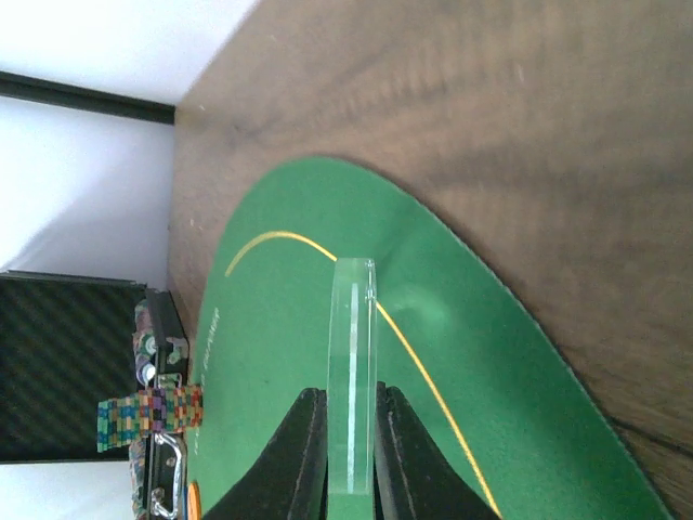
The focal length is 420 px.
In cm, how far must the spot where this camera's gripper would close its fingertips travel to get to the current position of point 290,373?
11.4

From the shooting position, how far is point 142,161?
69.1 centimetres

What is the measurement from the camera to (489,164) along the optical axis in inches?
4.03

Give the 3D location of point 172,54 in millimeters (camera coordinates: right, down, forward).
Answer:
(-174, -207, 423)

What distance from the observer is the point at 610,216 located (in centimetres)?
7.7

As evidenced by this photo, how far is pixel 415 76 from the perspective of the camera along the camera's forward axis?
0.13 meters

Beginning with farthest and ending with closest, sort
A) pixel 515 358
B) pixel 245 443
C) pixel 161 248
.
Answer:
pixel 161 248
pixel 245 443
pixel 515 358

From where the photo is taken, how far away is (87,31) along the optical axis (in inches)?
14.91

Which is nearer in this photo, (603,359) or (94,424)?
(603,359)

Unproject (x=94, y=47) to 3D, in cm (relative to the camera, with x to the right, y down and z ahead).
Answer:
(-25.0, -21.3, 41.8)

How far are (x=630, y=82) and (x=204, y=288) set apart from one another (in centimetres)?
38.4

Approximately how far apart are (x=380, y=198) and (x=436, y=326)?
0.05 metres

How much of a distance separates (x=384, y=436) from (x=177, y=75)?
536 millimetres

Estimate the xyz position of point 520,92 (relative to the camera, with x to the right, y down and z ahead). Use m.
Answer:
(0.040, -0.038, 0.095)

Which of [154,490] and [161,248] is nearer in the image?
[154,490]

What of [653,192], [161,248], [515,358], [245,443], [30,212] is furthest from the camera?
[161,248]

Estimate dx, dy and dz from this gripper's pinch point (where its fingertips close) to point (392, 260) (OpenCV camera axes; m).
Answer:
(0.014, -0.034, 0.039)

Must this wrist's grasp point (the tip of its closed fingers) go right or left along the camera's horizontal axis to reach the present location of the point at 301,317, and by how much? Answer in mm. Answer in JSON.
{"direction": "left", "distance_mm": 21}

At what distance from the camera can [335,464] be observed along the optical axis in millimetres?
82

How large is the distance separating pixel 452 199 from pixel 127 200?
0.70 m

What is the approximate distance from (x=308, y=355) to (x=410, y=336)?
0.244ft

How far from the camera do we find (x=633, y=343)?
7.3cm

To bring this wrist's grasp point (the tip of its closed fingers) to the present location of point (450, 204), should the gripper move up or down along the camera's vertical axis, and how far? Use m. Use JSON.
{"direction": "up", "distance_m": 0.049}

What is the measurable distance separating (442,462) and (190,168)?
511 mm

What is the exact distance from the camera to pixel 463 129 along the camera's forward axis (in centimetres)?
11.1

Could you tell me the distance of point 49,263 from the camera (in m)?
0.65
